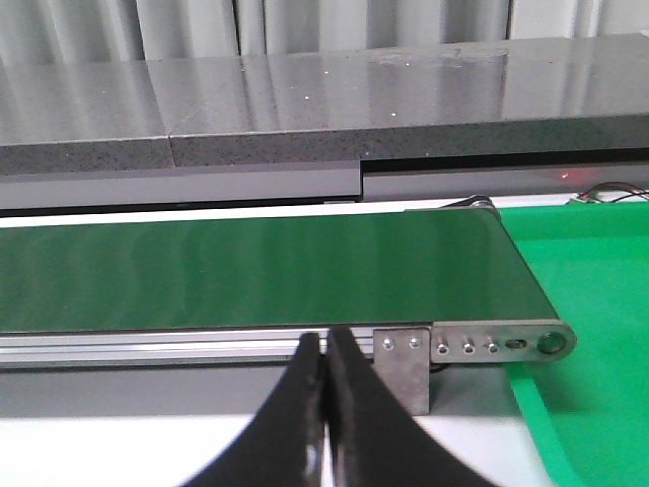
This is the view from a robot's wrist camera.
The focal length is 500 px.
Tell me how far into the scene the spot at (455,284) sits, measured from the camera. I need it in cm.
32.5 centimetres.

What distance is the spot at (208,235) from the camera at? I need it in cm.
40.8 centimetres.

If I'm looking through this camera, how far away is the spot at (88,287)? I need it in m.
0.350 metres.

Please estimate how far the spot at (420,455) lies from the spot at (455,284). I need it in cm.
26.9 centimetres.

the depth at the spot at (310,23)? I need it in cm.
113.9 centimetres.

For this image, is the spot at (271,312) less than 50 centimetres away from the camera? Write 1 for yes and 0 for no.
1

